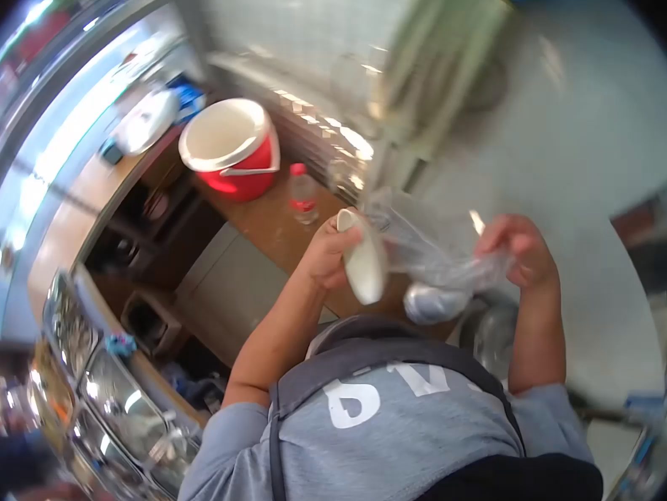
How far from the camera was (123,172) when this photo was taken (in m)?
0.66

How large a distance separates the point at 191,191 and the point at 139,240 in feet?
1.07

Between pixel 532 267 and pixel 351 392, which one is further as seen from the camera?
pixel 532 267

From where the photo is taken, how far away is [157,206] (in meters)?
0.94

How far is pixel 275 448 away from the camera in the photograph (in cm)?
16.1

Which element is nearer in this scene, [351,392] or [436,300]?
[351,392]

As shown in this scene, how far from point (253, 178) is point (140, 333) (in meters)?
0.77

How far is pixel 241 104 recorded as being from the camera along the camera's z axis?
0.64 meters

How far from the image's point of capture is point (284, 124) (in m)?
0.80

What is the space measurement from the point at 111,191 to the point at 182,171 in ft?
1.13

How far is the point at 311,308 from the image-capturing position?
34.3 centimetres

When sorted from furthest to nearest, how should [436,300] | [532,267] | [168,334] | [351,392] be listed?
[168,334]
[436,300]
[532,267]
[351,392]

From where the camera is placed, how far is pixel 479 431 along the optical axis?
0.12 m

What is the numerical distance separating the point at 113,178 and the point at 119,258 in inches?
13.35

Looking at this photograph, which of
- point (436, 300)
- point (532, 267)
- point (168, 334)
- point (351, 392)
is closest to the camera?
point (351, 392)

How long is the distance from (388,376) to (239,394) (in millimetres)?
217

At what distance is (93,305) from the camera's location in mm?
525

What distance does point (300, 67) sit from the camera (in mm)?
490

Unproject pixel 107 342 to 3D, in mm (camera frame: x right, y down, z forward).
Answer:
(-577, 223, 439)

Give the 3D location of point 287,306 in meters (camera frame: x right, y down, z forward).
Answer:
(-0.060, 0.074, 0.333)

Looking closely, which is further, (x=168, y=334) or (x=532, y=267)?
(x=168, y=334)

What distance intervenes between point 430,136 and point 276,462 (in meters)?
0.45

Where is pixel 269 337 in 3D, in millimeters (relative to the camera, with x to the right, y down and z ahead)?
(-84, 113, 319)
